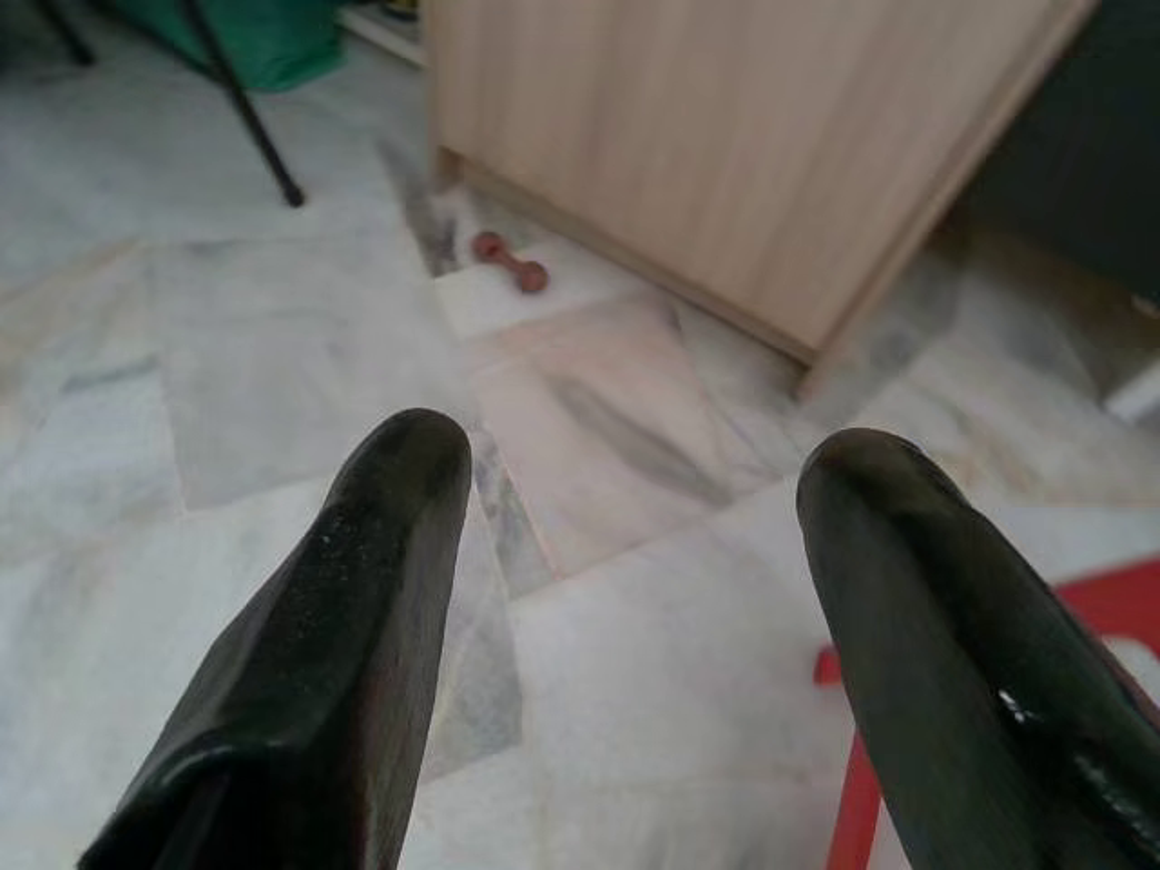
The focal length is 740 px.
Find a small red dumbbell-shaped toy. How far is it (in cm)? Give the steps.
Pixel: (490, 245)
Opposite edges: (475, 237), (544, 287)
Size in the image = sqrt((544 - 475)^2 + (287 - 237)^2) = 85 px
True size ≈ 11.2 cm
Distance = focal length * true size / size in the image = 740 * 11.2 / 85 = 97.5 cm
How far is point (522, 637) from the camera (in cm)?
71.0
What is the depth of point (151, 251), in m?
0.884
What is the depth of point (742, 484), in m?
0.838
